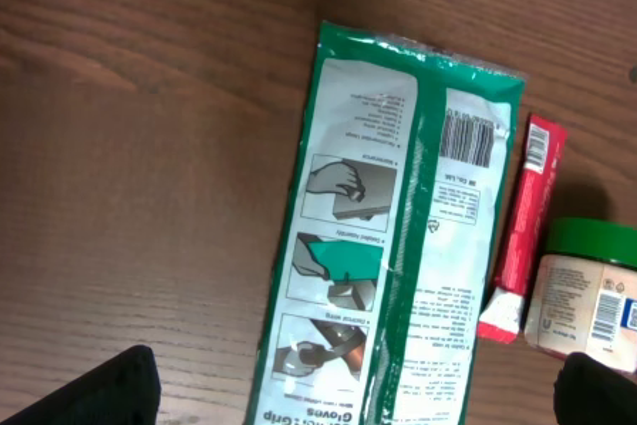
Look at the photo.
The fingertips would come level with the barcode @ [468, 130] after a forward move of 217 mm.
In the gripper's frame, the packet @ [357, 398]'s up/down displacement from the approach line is 143 mm down.
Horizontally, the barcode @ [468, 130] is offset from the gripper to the right.
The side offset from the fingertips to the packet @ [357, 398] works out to 3 mm left.
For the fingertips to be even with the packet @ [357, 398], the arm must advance 124 mm.
